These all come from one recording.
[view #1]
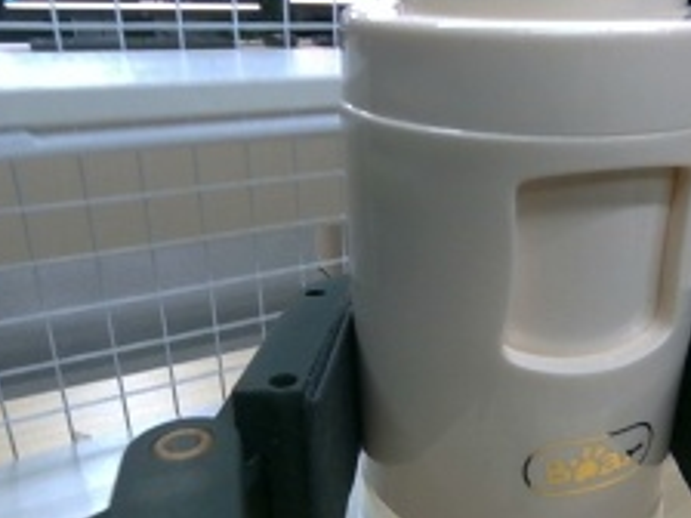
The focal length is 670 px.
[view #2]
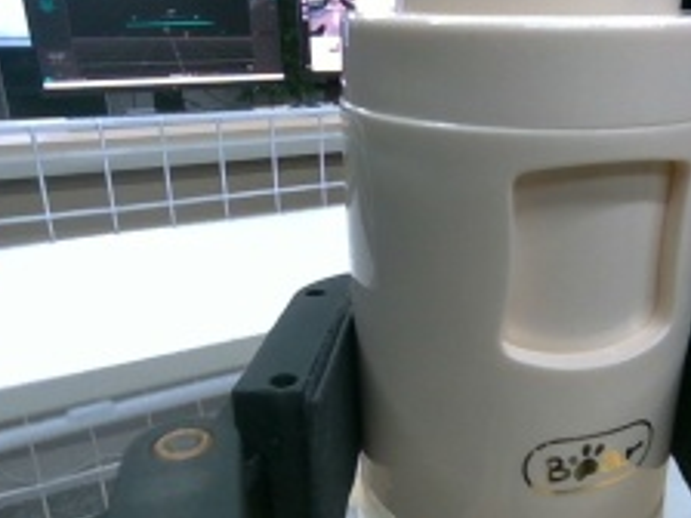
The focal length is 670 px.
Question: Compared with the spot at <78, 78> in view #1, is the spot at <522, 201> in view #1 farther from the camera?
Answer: no

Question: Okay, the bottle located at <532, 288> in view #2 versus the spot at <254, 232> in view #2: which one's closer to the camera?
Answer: Comparing the bottle located at <532, 288> in view #2 with the spot at <254, 232> in view #2, the nearer to the camera is the bottle located at <532, 288> in view #2.

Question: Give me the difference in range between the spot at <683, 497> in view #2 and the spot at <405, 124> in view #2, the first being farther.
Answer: The camera's distance to the spot at <683, 497> in view #2 is greater than its distance to the spot at <405, 124> in view #2 by 324 millimeters.

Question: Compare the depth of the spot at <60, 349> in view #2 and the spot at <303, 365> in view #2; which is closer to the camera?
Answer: Of the spot at <60, 349> in view #2 and the spot at <303, 365> in view #2, the shallower in depth is the spot at <303, 365> in view #2.

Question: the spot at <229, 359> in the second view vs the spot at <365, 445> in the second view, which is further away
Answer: Comparing the spot at <365, 445> in the second view and the spot at <229, 359> in the second view, the more distant object is the spot at <229, 359> in the second view.

